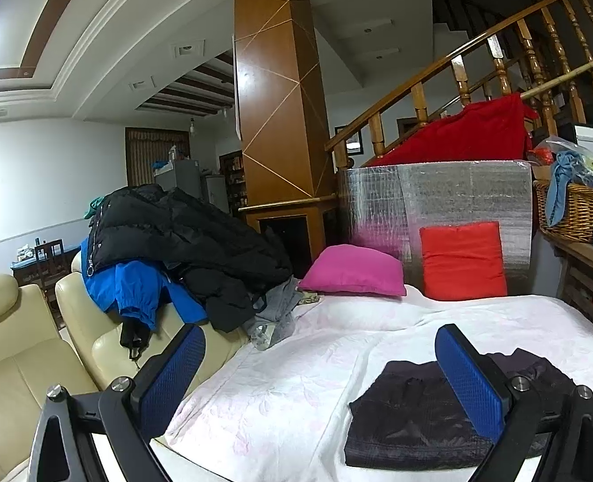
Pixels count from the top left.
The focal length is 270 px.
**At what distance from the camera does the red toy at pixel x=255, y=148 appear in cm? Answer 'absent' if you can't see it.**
absent

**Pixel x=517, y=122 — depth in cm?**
Around 90.1 cm.

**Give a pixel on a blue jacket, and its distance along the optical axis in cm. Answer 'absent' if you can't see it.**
x=129, y=289, 59.1 cm

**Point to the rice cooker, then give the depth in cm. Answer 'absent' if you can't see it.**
absent

